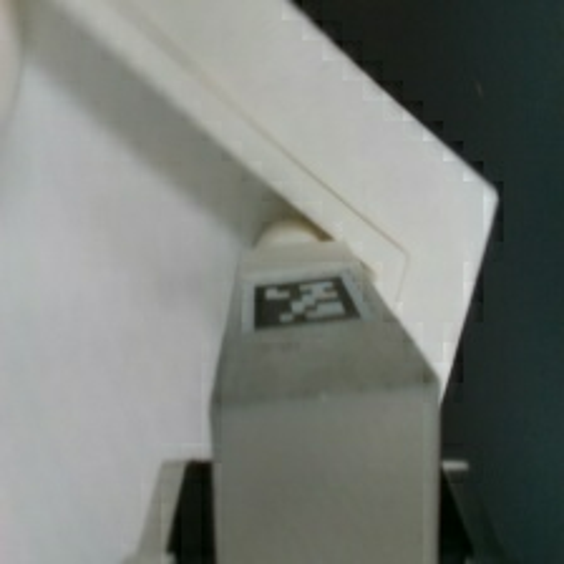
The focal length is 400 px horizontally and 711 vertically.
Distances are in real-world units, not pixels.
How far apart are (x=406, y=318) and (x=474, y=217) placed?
2.5 centimetres

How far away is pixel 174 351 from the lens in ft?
0.464

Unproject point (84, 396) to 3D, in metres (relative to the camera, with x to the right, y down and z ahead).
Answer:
(-0.072, 0.024, 0.142)

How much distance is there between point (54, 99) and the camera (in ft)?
0.431

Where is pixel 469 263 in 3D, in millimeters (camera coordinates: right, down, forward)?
(54, -2, 117)

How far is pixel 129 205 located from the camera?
5.36 inches

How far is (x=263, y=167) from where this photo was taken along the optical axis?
0.112 meters

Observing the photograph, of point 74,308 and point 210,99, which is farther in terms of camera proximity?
point 74,308

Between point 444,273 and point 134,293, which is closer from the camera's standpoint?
point 444,273

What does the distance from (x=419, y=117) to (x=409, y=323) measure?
4.7 centimetres

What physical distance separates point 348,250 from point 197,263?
55mm

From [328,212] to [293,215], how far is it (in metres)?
0.023

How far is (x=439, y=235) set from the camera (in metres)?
0.116

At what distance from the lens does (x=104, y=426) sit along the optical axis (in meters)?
0.143

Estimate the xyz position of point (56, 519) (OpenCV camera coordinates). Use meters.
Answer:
(-0.084, 0.050, 0.145)

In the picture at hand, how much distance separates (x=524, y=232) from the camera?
0.483 ft

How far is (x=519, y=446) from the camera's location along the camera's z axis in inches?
6.08

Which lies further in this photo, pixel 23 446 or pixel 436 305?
pixel 23 446

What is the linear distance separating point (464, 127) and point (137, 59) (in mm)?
110

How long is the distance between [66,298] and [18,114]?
0.037 metres

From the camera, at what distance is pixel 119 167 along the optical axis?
135 mm
